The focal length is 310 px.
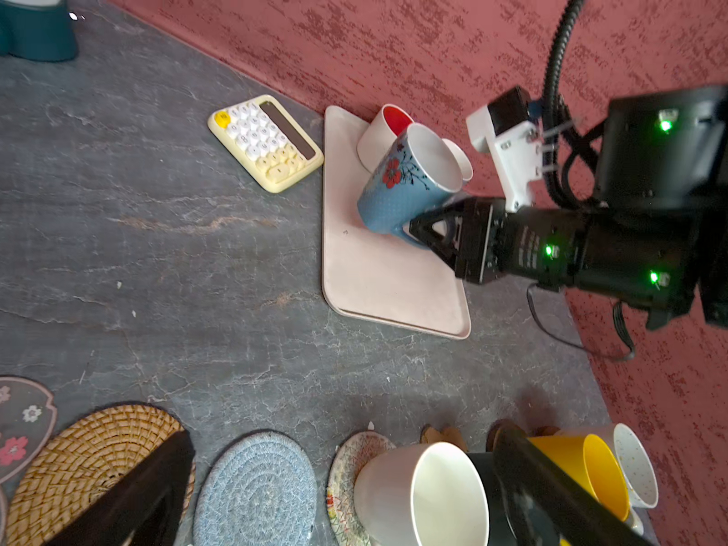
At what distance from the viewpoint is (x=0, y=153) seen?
0.255 m

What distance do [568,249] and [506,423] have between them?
0.348 metres

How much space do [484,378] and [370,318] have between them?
22.7cm

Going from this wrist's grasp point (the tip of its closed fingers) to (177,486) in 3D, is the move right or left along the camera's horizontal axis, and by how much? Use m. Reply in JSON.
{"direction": "left", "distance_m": 0.045}

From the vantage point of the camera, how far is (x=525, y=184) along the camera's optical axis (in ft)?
0.897

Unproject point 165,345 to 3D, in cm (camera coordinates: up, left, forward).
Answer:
(-6.2, 18.2, 27.0)

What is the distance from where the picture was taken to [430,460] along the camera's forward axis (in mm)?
280

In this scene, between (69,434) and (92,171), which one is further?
(92,171)

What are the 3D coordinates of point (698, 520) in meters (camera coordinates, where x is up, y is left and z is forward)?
(-0.412, -0.594, 0.596)

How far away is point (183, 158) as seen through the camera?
356 mm

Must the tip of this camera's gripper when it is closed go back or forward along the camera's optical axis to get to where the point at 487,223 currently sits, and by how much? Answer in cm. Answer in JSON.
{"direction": "forward", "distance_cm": 15.4}

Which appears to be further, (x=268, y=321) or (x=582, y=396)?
(x=582, y=396)

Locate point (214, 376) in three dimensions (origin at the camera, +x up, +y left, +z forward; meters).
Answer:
(-0.092, 0.143, 0.282)

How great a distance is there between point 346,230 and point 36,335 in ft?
1.131

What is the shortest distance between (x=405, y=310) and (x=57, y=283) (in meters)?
0.386

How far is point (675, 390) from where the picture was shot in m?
0.654

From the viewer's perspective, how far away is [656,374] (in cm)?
68.1

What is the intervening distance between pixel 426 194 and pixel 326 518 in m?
0.306

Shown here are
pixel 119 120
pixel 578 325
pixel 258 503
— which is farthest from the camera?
pixel 578 325

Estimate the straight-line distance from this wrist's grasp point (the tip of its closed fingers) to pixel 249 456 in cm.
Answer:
22.2

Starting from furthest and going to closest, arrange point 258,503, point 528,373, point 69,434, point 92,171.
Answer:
point 528,373 > point 92,171 > point 258,503 > point 69,434

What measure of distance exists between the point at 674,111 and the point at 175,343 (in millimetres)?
382

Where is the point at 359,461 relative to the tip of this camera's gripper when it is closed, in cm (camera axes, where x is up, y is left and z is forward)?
(-13.4, -0.1, 22.9)

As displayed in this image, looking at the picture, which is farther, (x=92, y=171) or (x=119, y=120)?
(x=119, y=120)

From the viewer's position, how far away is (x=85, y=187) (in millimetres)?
283

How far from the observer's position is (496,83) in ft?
1.816

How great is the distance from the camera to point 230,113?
1.295ft
